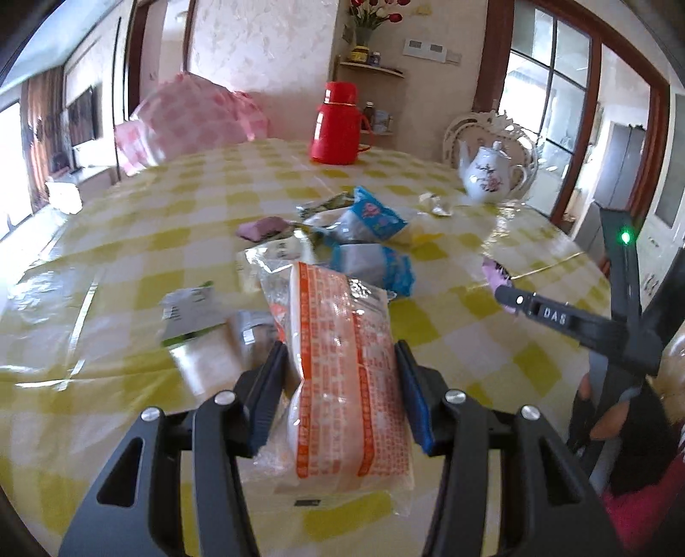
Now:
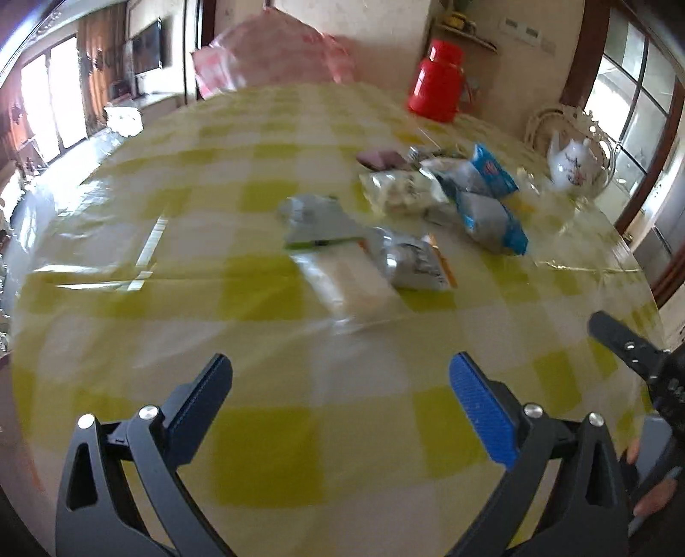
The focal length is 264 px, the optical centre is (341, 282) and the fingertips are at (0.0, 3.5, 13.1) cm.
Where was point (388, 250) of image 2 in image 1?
[244, 334]
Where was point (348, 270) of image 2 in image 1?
[206, 360]
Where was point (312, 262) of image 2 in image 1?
[182, 356]
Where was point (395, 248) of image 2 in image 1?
[250, 330]
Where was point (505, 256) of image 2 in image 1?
[390, 301]
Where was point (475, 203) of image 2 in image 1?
[351, 255]
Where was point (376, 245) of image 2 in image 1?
[237, 328]
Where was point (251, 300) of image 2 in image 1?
[143, 392]
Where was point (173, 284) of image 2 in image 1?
[89, 382]
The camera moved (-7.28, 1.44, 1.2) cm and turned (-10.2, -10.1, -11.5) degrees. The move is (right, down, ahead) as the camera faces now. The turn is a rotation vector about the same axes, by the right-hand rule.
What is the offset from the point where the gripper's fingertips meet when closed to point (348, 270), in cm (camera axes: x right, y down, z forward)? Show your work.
In image 1: (206, 360)
Lens distortion: too large to triangulate
Estimated depth ≈ 17.0 cm
Right of the camera = (x − centre x) × depth / focal length = (348 − 341) × 17.0 / 264 = 0.5 cm
Down from the camera = (y − centre y) × depth / focal length = (270 − 282) × 17.0 / 264 = -0.8 cm
Offset = (right, down, depth) − fingertips = (0.5, -0.8, 17.0) − (0.0, 3.5, 13.1) = (0.5, -4.3, 3.9) cm
Is that point where the fingertips would close? no
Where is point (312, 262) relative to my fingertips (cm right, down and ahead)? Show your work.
In image 1: (182, 356)
Lens distortion: too large to triangulate
Estimated depth ≈ 17.6 cm
Right of the camera = (x − centre x) × depth / focal length = (312 − 341) × 17.6 / 264 = -1.9 cm
Down from the camera = (y − centre y) × depth / focal length = (262 − 282) × 17.6 / 264 = -1.3 cm
Offset = (right, down, depth) − fingertips = (-1.9, -1.3, 17.6) − (0.0, 3.5, 13.1) = (-1.9, -4.8, 4.5) cm
Is that point where the fingertips would close? no
